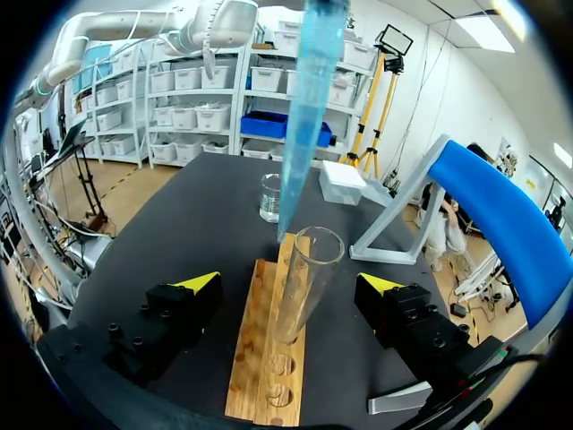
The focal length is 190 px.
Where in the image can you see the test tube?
[303, 290]

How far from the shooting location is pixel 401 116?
6.133 feet

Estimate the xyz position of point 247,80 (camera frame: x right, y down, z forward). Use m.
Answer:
(-0.404, -1.216, 1.450)

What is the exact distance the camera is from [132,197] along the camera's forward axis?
1.438 meters

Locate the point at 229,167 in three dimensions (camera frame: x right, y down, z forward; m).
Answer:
(-0.190, -0.129, 0.563)

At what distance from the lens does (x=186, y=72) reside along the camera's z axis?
1.314 metres

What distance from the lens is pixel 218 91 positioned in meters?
1.448

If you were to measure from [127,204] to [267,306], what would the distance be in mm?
1934

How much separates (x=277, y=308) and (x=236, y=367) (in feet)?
0.327

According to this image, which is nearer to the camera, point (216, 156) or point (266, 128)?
point (216, 156)

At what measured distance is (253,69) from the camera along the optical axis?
131.9 centimetres

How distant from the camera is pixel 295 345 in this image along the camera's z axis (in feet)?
0.441

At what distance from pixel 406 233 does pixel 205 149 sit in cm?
199.5

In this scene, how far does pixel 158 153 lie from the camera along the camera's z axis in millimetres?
1783

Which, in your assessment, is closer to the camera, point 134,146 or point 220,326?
point 220,326

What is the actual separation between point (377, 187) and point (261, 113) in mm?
1865

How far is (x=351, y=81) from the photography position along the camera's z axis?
123.8 cm

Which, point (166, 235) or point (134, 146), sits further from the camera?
point (134, 146)
